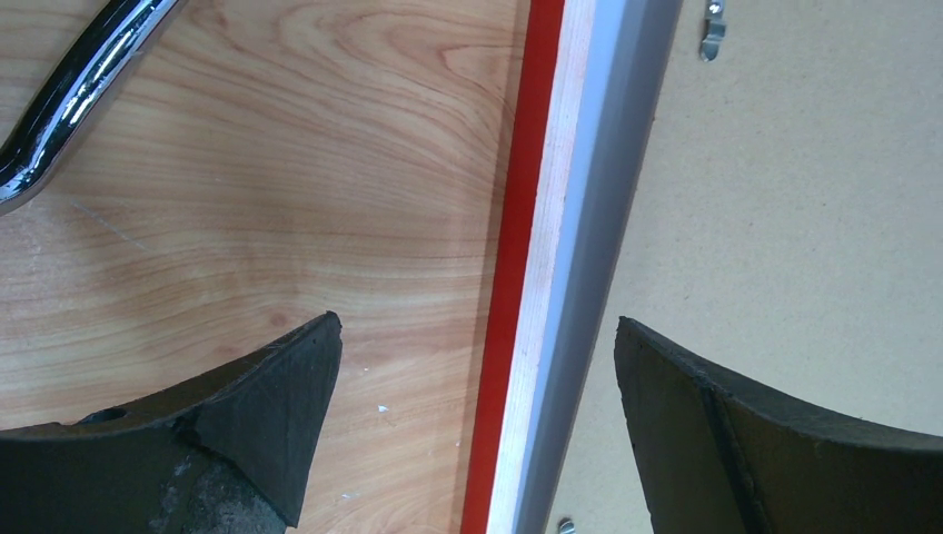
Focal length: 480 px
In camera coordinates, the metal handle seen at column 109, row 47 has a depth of 11.6 centimeters.
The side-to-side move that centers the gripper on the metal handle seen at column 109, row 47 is 9.0 centimeters left.
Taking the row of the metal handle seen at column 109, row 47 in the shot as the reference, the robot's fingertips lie below it.
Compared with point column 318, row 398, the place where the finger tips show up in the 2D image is higher.
